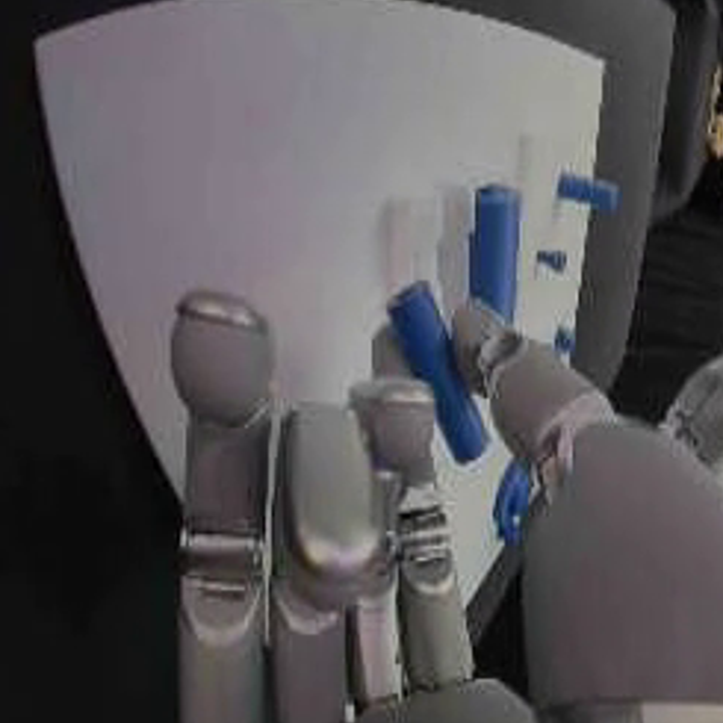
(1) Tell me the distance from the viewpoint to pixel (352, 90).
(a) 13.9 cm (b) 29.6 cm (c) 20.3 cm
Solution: (a)
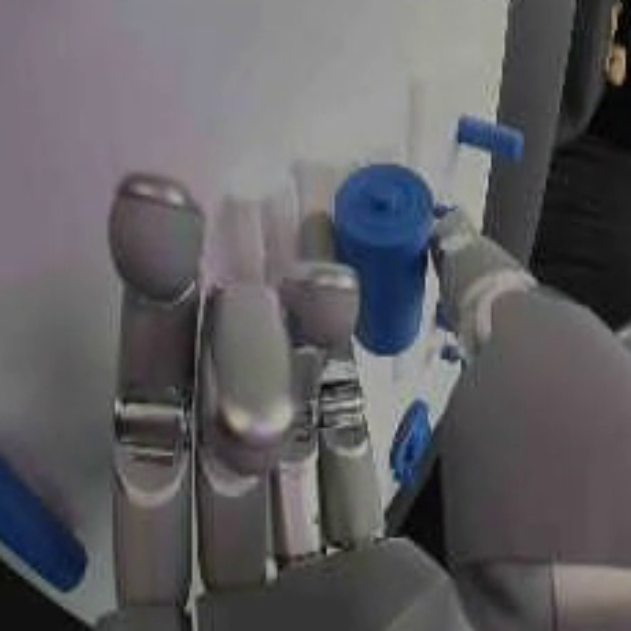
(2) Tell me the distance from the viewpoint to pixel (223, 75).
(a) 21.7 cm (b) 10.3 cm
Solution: (b)
